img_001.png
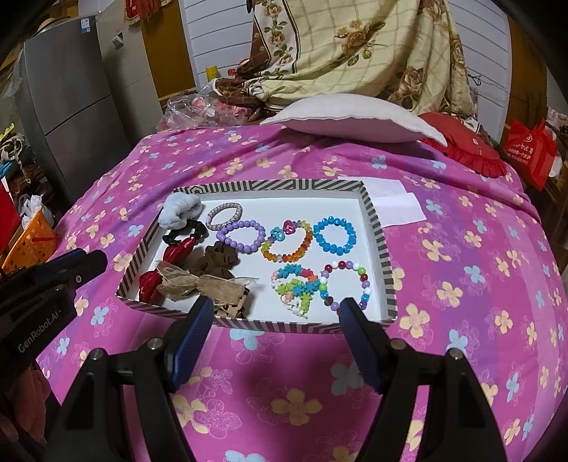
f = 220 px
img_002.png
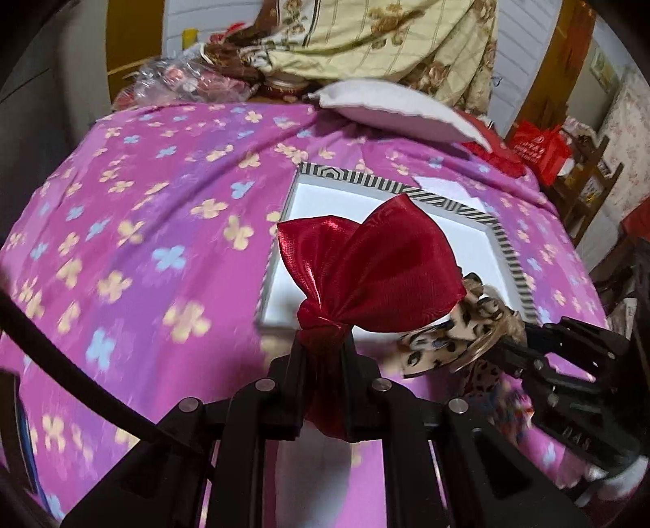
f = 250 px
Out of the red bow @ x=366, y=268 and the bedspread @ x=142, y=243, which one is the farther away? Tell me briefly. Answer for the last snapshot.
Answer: That's the bedspread.
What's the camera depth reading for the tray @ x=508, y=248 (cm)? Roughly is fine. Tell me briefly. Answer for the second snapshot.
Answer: That's 31cm.
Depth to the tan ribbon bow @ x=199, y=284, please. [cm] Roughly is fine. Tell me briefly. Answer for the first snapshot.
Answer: Somewhere near 23cm.
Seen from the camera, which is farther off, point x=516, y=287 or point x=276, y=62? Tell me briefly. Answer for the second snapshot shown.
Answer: Point x=276, y=62 is deeper.
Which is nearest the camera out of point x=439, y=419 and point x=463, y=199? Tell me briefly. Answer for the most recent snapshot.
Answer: That's point x=439, y=419.
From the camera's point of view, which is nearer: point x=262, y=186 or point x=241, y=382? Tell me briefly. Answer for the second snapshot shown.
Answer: Point x=241, y=382 sits closer.
